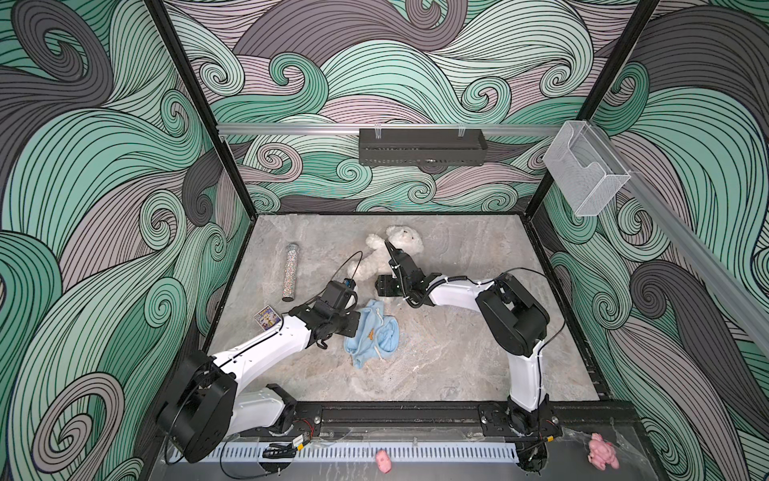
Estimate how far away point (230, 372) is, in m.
0.437
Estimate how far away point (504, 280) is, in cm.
55.7
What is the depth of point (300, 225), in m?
1.209
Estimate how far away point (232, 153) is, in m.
1.055
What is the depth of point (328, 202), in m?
1.234
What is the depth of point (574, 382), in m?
0.812
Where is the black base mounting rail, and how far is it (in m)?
(612, 420), 0.749 m
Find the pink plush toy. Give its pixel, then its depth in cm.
(602, 453), 67.4 cm
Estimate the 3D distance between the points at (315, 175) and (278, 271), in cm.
39.7
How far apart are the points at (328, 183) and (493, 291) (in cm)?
81.8
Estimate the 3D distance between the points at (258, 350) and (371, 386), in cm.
42.4
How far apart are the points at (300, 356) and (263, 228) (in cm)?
56.3
